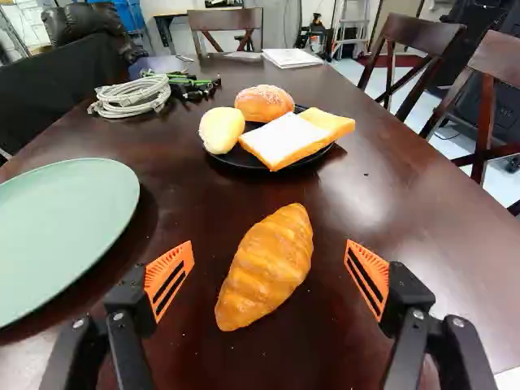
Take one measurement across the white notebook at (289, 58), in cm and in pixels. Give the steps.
True size: about 21.8 cm
Edge pixels: (266, 58), (320, 58)
Size in pixels = 320 - 266 = 54 px
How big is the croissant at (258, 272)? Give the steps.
True size: about 12.2 cm
Edge pixels: (215, 316), (310, 221)
Size in pixels = sqrt((310 - 215)^2 + (316 - 221)^2) = 134 px
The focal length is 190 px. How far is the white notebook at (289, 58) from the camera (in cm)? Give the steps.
Depth = focal length * true size / size in pixels = 190 * 21.8 / 54 = 76.7 cm
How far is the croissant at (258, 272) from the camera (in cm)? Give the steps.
Depth = focal length * true size / size in pixels = 190 * 12.2 / 134 = 17.3 cm
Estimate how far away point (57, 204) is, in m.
0.256
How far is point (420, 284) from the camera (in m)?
0.119
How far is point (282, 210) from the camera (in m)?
0.209
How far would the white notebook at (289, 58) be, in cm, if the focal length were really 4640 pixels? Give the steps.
Depth = focal length * true size / size in pixels = 4640 * 21.8 / 54 = 1873.2 cm
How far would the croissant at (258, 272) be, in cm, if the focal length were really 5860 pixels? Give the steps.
Depth = focal length * true size / size in pixels = 5860 * 12.2 / 134 = 533.5 cm
